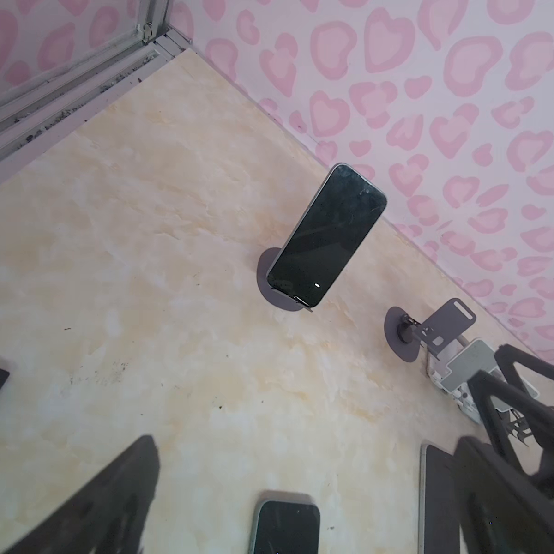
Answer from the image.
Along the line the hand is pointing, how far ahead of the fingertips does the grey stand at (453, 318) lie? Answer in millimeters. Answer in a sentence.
The remaining forward travel before the fingers are even with the grey stand at (453, 318) is 309mm.
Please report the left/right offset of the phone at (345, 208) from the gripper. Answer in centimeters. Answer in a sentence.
Seen from the wrist camera, the phone at (345, 208) is offset from the fingertips by 4.1cm to the right.
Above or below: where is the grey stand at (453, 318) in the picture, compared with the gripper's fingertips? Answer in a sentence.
The grey stand at (453, 318) appears above the gripper's fingertips in the picture.
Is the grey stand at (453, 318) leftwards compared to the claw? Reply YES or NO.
NO
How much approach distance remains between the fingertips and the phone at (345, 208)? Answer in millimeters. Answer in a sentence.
Moving straight along its axis, the tool tip reaches the level of the phone at (345, 208) after 256mm.
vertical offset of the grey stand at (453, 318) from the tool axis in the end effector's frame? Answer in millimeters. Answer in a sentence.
In the tool frame, the vertical correction needed to align with the grey stand at (453, 318) is 164mm down.
